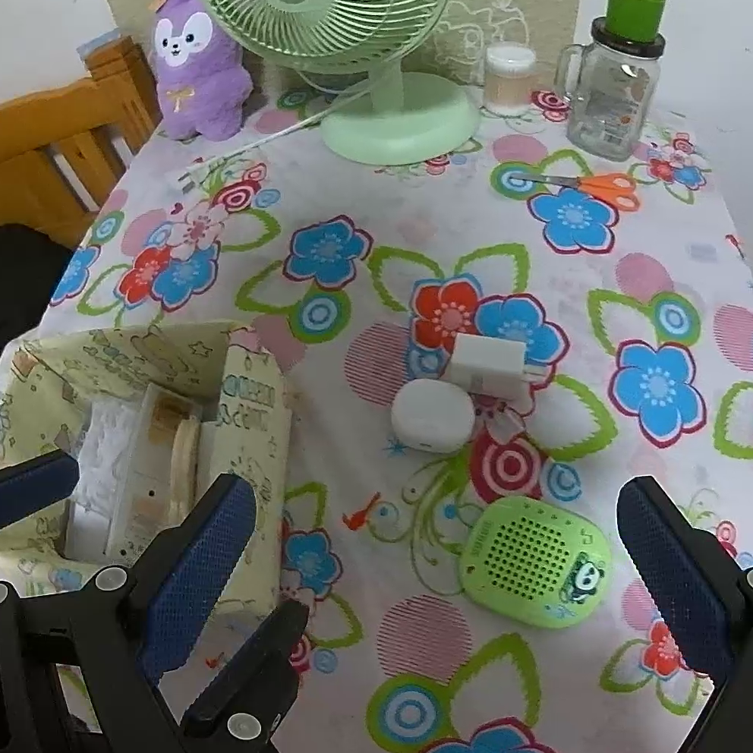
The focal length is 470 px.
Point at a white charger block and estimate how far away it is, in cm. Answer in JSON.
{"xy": [489, 363], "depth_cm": 28.9}
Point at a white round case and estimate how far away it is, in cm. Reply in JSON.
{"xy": [432, 417], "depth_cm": 29.0}
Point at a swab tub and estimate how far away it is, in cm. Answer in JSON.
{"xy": [508, 79], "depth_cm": 43.6}
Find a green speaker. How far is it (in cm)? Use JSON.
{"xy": [534, 561], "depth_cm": 25.6}
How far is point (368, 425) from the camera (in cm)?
31.0
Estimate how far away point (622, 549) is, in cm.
26.2
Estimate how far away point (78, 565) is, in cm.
18.3
